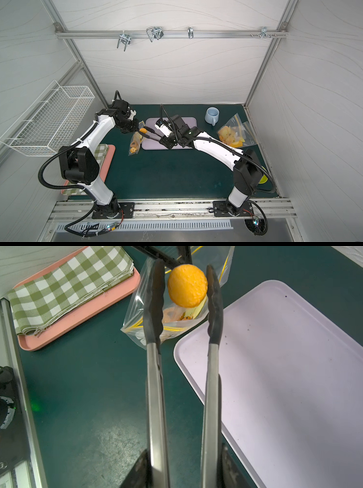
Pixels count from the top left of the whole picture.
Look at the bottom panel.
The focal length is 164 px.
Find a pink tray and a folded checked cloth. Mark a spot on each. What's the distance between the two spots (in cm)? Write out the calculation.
Pink tray: at (84, 312), depth ≈ 39.1 cm
Folded checked cloth: at (70, 277), depth ≈ 42.8 cm
Offset in the image plane ≈ 11.5 cm
Depth offset = 42.8 − 39.1 = 3.7 cm
Distance = √(offset in the image plane² + depth offset²) = √(11.5² + 3.7²) = 12.1 cm
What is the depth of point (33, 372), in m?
0.360
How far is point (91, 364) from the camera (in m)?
0.349
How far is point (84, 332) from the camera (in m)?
0.381
